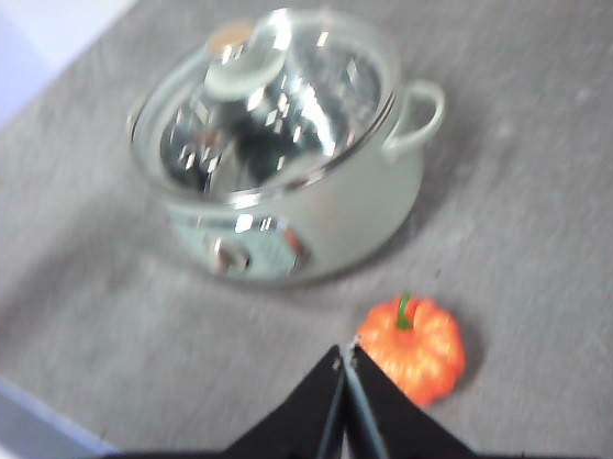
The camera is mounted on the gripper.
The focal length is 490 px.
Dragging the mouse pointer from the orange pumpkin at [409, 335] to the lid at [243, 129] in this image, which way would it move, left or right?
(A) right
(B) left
B

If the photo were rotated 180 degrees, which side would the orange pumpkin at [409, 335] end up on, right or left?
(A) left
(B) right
A

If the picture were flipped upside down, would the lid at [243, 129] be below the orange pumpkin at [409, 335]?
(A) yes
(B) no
A

